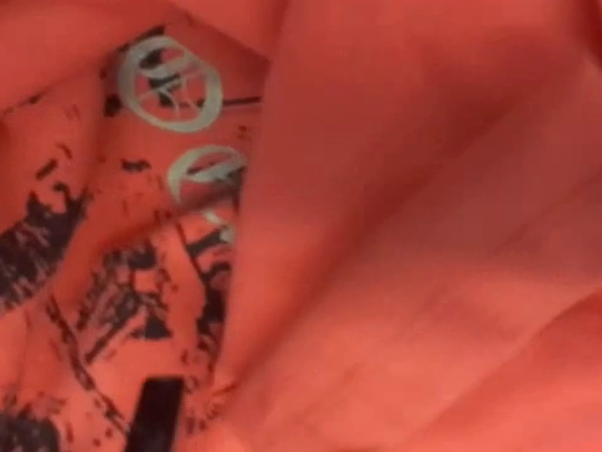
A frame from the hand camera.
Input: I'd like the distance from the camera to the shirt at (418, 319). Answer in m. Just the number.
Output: 0.199
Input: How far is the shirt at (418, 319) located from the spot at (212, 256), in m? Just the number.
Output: 0.050
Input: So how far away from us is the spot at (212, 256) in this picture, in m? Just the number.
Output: 0.213
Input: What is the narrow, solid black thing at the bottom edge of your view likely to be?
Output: Probably a gripper finger
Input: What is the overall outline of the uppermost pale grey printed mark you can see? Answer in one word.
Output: Oval
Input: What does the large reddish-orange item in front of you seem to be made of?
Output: It seems to be made of soft fabric.
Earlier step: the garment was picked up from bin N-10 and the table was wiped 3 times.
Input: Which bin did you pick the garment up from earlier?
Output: I picked the garment up from bin N-10.
